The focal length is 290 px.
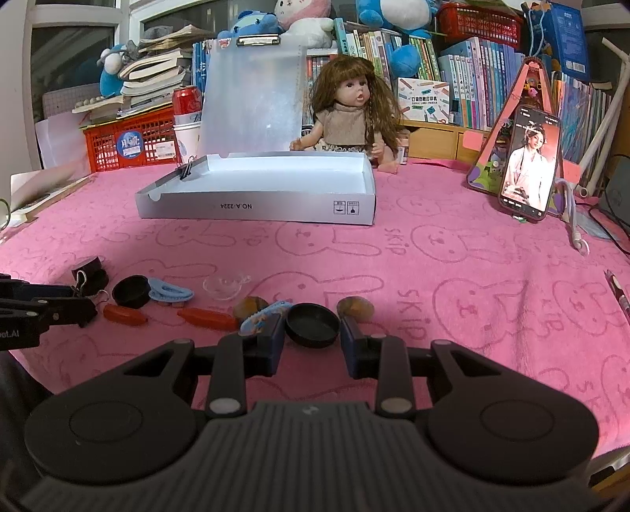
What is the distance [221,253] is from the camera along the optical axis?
26.6 centimetres

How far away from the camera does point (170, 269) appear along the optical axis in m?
0.244

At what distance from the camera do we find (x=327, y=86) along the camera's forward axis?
482 millimetres

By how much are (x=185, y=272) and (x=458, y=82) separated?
2.122 feet

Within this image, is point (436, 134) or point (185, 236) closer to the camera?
point (185, 236)

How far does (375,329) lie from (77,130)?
0.940 meters

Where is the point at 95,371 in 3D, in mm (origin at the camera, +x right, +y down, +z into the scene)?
(-143, 79, 143)

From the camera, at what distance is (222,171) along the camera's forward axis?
51.6 centimetres

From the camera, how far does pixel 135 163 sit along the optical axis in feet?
2.205

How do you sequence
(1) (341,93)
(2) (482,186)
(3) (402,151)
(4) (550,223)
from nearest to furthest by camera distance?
(4) (550,223), (2) (482,186), (1) (341,93), (3) (402,151)

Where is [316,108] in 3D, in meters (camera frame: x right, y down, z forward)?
(0.009, -0.285, 0.538)

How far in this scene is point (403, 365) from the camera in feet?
0.243

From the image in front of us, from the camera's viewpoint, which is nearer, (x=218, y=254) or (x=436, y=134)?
(x=218, y=254)

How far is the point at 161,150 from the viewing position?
0.647 m

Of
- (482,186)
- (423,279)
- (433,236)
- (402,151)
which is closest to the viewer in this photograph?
(423,279)

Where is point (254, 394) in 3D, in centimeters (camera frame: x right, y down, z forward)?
(-3.1, 7.7, 14.2)

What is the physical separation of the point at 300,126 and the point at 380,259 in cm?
41.4

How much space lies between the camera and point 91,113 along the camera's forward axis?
0.607 m

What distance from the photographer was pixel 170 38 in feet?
1.647

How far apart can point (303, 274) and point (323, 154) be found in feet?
1.054

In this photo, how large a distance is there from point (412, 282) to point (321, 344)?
0.357 feet

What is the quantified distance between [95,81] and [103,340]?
3.128ft

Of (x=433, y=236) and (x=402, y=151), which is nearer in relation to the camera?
(x=433, y=236)
